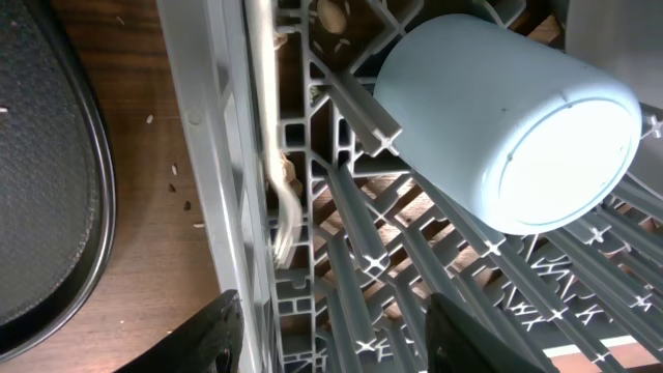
- Tell me how long the light-blue cup is, end to end.
- ~10.4 centimeters.
- Does the light-blue cup stretch wider than 3.3 centimeters?
- Yes.
- The light-blue cup and the thin white spoon: which of them is farther from the lens?
- The thin white spoon.
